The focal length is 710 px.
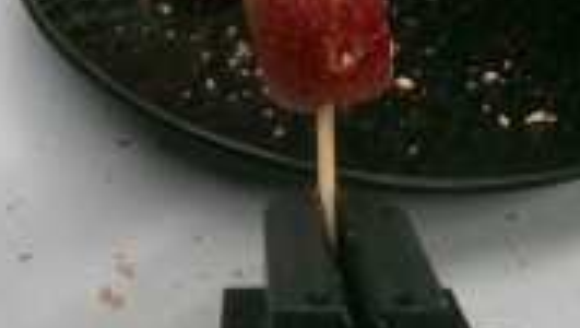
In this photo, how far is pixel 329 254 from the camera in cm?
8.4

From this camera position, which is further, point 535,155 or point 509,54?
point 509,54

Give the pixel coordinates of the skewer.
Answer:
[322,152]

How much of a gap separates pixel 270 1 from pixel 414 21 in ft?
0.432

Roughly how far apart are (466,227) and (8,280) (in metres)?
0.107

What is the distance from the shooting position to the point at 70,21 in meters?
0.177

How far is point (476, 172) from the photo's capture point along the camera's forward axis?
6.16 inches

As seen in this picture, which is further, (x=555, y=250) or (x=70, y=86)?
(x=70, y=86)

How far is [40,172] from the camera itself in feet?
0.561

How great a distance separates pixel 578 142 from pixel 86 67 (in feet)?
0.377

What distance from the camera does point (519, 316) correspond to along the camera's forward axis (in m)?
0.158

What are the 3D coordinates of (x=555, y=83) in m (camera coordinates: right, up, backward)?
(0.070, 0.021, -0.194)

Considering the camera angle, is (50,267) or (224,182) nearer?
(50,267)

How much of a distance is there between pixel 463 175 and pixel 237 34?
77 millimetres

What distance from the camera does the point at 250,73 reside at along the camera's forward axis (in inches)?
7.21

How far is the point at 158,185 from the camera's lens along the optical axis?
0.172m

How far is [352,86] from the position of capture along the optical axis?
3.60 inches

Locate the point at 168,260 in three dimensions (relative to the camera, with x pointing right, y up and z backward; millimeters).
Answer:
(-27, -22, -158)
